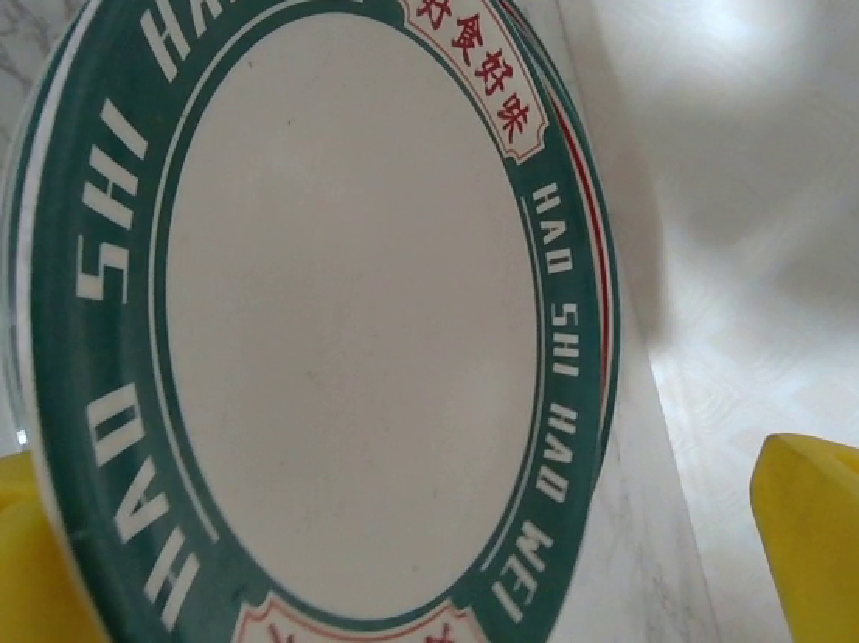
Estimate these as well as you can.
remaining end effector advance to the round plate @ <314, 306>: 46mm.
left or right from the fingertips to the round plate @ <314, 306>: Left.
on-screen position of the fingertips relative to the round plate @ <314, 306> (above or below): Below.
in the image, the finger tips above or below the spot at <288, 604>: Above.
